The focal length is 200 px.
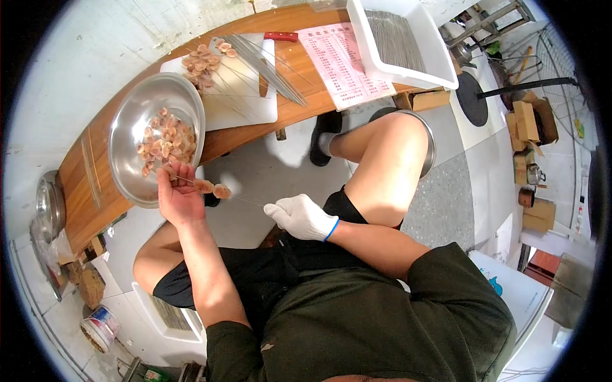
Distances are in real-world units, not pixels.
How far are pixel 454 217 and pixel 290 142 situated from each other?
1044 millimetres

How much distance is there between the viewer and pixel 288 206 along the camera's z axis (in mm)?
374

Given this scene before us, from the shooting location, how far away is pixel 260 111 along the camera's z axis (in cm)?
44.9

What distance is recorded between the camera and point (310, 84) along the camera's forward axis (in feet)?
1.52

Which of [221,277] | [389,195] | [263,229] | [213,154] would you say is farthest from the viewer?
[263,229]

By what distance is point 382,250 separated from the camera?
33.2cm

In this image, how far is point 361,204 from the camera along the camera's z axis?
1.291ft

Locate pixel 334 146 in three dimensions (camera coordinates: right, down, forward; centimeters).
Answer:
(8.8, -15.3, 59.5)

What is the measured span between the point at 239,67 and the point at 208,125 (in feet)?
0.60

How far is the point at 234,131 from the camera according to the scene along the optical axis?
0.45 meters

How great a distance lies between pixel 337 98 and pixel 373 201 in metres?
0.29

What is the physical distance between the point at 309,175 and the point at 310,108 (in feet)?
1.16

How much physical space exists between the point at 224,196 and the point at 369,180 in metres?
0.28

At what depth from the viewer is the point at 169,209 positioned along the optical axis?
264 millimetres

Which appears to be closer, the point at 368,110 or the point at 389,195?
the point at 389,195

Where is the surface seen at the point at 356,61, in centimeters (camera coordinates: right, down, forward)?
(14.8, -39.5, 46.7)

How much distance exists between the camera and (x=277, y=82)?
448 millimetres

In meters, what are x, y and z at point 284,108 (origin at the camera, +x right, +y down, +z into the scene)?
(-0.055, -0.221, 0.462)

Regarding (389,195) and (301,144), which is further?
(301,144)

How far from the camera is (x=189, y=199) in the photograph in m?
0.29

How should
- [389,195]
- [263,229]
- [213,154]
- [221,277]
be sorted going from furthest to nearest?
[263,229], [213,154], [389,195], [221,277]

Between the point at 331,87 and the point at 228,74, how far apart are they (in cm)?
28.3

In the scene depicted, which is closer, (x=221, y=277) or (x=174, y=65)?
(x=221, y=277)
